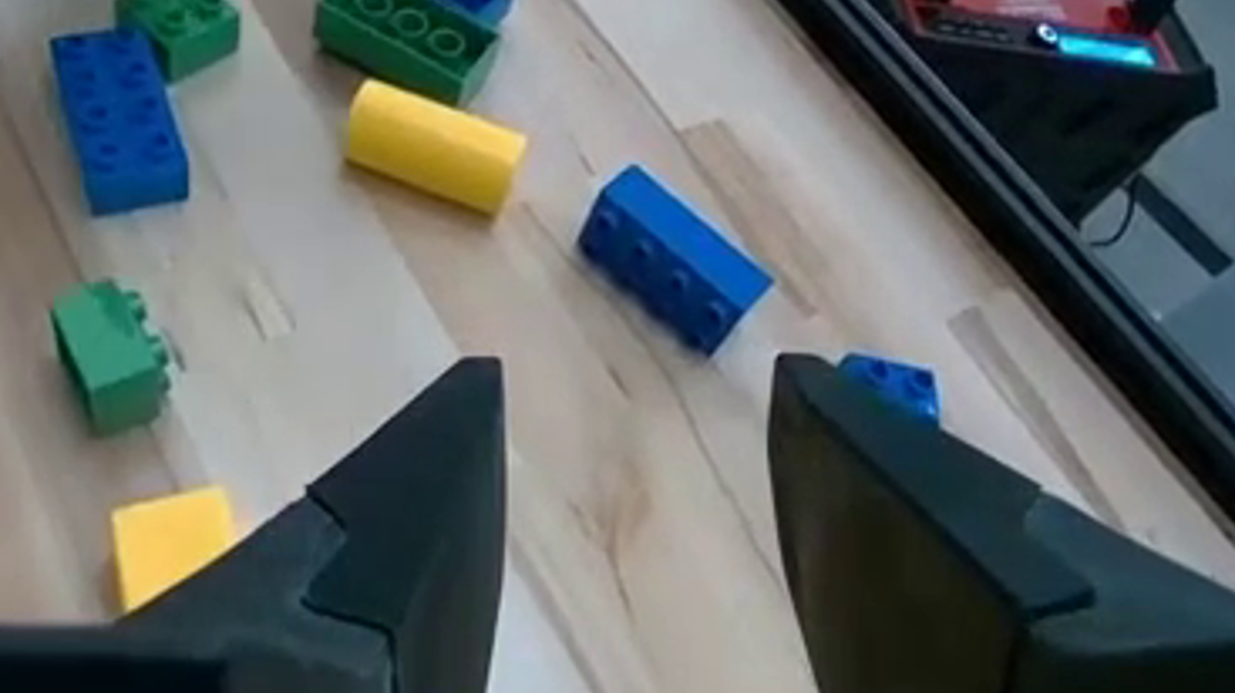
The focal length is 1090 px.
Query: If you flipped this picture across its horizontal axis, on which side of the yellow block at 418,142 would the blue block at 651,243 be: left or right? Format: JSON
Result: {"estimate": "right"}
Query: If the blue block at 651,243 were mistakenly moved to exactly where the yellow block at 418,142 is, would it shift to the left or right? Format: JSON
Result: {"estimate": "left"}
